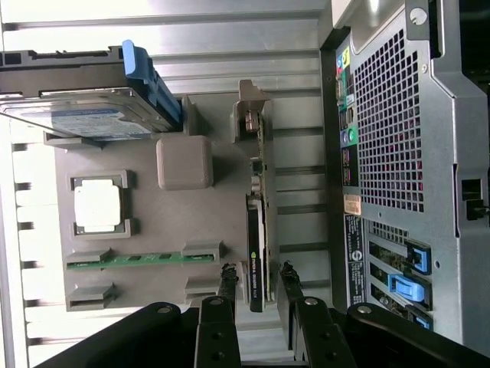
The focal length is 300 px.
Give me the direct distance from the grey block at (184, 161) to the square silver chip at (98, 206).

about 6.4 inches

Which of these two is further from the camera: the narrow green memory stick at (141, 258), the case at (397, 153)?

the narrow green memory stick

Tell me which of the grey block at (184, 161) and the grey tray at (145, 291) sits nearer to the lens.

the grey block

Am I right that the grey block at (184, 161) is wider than 0.7 inches?

yes

From where the camera stands, is the square silver chip at (98, 206) or the hard drive at (84, 115) closer?

the hard drive

